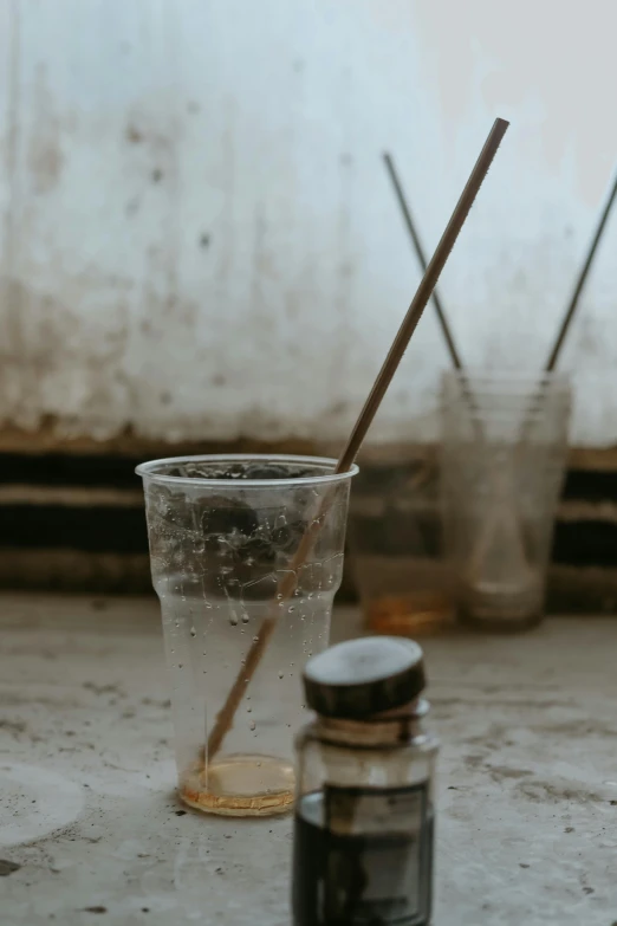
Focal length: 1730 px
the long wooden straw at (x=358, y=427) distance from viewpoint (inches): 23.3
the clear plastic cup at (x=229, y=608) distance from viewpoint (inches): 23.4
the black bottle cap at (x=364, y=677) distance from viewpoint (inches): 19.3
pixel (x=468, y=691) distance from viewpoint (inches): 29.7
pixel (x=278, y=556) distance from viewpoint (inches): 23.2
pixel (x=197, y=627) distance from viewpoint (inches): 23.6
